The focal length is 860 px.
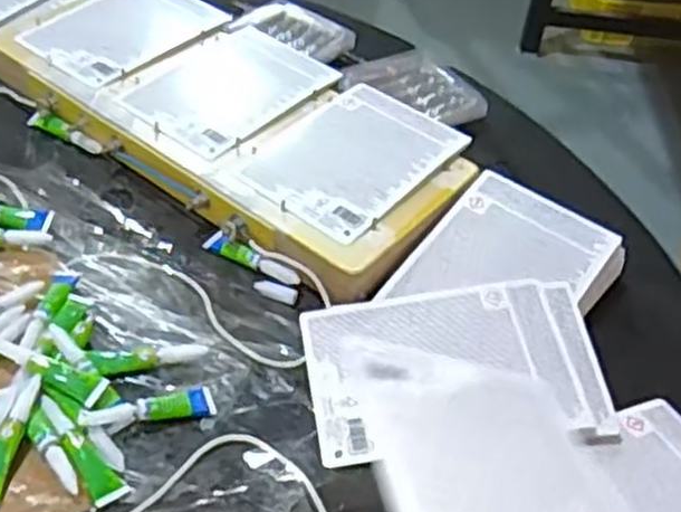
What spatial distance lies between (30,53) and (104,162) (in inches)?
5.29

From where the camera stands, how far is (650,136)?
2.118 meters

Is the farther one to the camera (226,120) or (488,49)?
(488,49)

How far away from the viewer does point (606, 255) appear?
2.051ft

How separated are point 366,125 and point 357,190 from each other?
7.8 centimetres

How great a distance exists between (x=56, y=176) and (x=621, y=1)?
2.051m

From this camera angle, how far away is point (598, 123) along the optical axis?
2.125m

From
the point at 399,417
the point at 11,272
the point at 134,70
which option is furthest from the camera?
the point at 134,70

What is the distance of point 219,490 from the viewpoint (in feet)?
1.660

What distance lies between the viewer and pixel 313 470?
1.703 ft

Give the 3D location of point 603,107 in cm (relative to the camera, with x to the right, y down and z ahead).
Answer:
(66.6, -37.6, 219.0)

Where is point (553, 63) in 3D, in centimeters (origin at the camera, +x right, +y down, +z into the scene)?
(58.8, -53.4, 237.5)

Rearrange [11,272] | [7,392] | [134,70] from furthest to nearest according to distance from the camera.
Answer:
[134,70] > [11,272] > [7,392]

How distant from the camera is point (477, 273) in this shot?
614mm

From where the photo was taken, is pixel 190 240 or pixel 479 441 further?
pixel 190 240

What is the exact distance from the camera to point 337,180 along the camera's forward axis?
25.24 inches

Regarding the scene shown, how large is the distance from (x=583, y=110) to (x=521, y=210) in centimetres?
160.9

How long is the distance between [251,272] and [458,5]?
7.471ft

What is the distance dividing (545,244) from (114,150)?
34.5cm

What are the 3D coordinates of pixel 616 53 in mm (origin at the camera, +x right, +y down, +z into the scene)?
(789, -580, 2460)

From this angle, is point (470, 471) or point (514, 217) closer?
point (470, 471)

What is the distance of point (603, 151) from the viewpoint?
2030 mm

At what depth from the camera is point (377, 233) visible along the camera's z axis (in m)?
0.616
